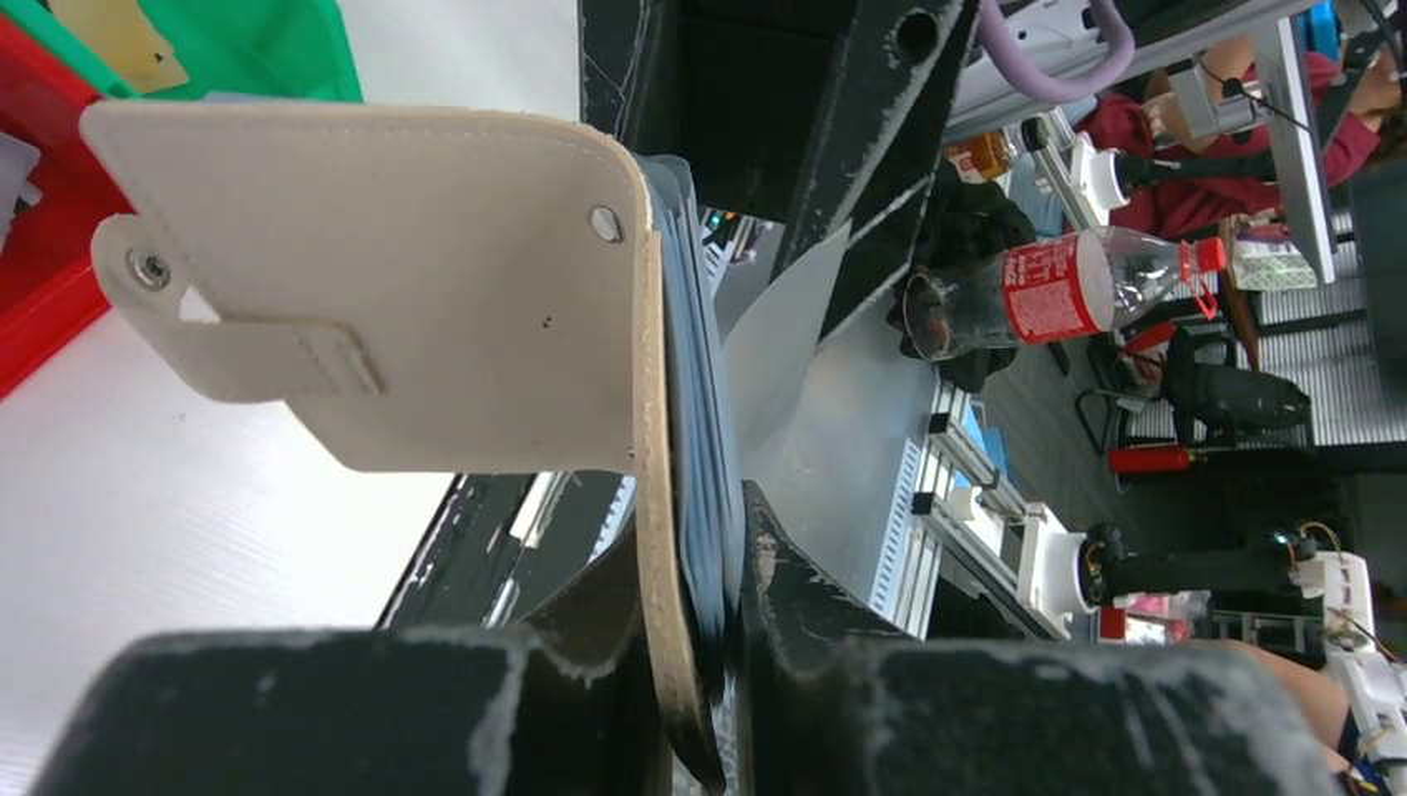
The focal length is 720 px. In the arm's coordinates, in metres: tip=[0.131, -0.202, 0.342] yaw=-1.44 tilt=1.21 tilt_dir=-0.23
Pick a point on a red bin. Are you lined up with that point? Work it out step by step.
Red bin: at (50, 297)
Where the gripper would land, going straight down: (289, 520)
Gap right in the image: about -0.109 m
Gap up in the image: about 0.090 m
Image right, in the arm's axes = (cos(yaw), sin(yaw)) = (cos(-1.44), sin(-1.44)) = (0.130, -0.991)
Image up, in the arm's axes = (-sin(yaw), cos(yaw)) = (0.991, 0.130)
Move = gap right * image right + gap up * image up = -0.109 * (0.130, -0.991) + 0.090 * (0.991, 0.130) = (0.075, 0.120) m
New position = tip + move = (0.131, -0.202) + (0.075, 0.120) = (0.206, -0.082) m
Distance to move = sqrt(0.075^2 + 0.120^2) = 0.142 m
Lined up (within 0.02 m)? 0.142 >= 0.02, so no
